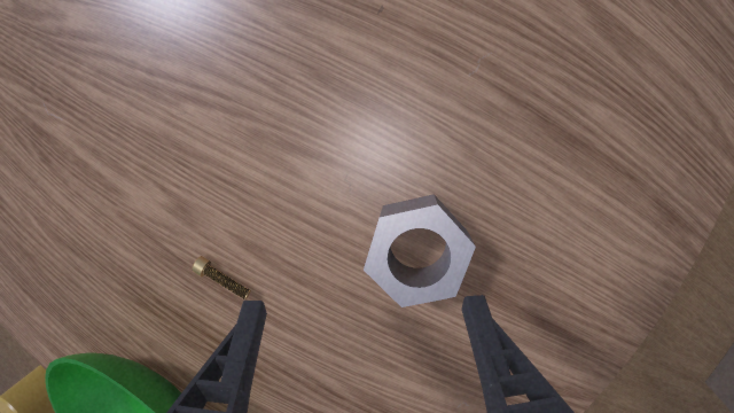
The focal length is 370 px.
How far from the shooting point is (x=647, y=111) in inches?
5.28

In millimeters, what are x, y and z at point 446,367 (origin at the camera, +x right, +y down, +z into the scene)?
(40, 82, 173)

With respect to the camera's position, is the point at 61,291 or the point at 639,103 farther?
the point at 61,291

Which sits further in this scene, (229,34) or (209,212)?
(209,212)

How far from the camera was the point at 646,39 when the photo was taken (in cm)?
12.6

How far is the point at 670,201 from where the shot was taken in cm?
14.1

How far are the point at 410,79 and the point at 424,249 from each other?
73mm

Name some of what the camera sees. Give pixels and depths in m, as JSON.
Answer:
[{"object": "nut", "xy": [429, 277], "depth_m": 0.150}, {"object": "bolt", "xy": [219, 277], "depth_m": 0.169}]

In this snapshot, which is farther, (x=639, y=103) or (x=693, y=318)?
(x=693, y=318)

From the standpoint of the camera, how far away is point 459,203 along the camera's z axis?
154mm

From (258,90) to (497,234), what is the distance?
12.2 centimetres

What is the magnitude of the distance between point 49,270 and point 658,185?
37.6cm

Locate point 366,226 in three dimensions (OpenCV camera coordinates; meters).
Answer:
(0.000, 0.009, 0.161)

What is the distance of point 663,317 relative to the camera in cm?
98.2

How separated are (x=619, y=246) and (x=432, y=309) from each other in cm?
9.7

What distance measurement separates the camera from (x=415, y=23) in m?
0.139

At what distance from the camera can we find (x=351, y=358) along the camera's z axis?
17.8 centimetres

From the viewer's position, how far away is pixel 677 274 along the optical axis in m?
0.149
